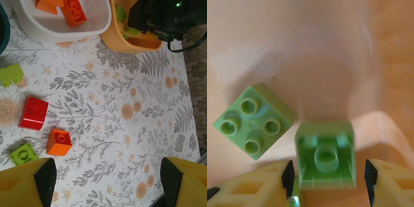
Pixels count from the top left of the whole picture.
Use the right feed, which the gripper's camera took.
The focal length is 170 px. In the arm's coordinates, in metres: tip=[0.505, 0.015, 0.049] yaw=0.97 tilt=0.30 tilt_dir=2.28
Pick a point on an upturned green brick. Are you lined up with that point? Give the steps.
Upturned green brick: pixel (325, 161)
Where the gripper would land: (329, 167)
Gap right in the image ≈ -0.003 m
Gap up in the image ≈ 0.006 m
Image right, in the arm's axes = (cos(yaw), sin(yaw)) = (cos(0.97), sin(0.97)) = (0.565, 0.825)
Image up, in the arm's axes = (-sin(yaw), cos(yaw)) = (-0.825, 0.565)
Move = gap right * image right + gap up * image up = -0.003 * (0.565, 0.825) + 0.006 * (-0.825, 0.565) = (-0.007, 0.001) m
Target = tip + move = (0.505, 0.015) + (-0.007, 0.001) = (0.498, 0.016) m
Distance to move = sqrt((-0.007)^2 + 0.001^2) = 0.007 m
Lined up (within 0.02 m)? 0.007 < 0.02, so yes
